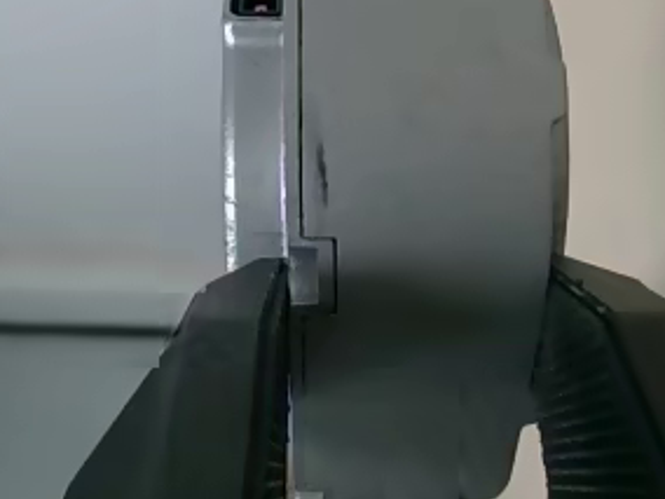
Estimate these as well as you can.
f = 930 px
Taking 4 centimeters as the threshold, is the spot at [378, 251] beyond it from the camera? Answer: Yes
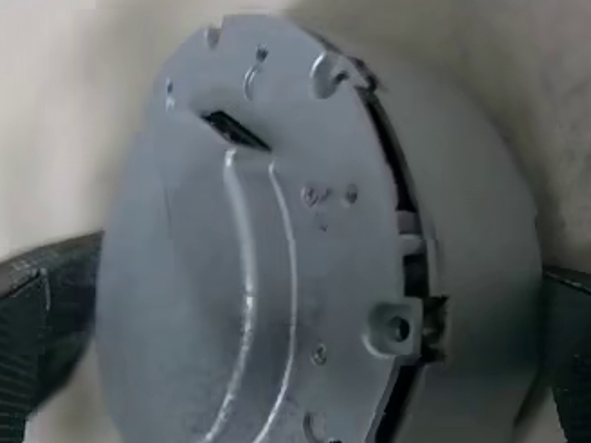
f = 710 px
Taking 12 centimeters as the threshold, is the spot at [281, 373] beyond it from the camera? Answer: No
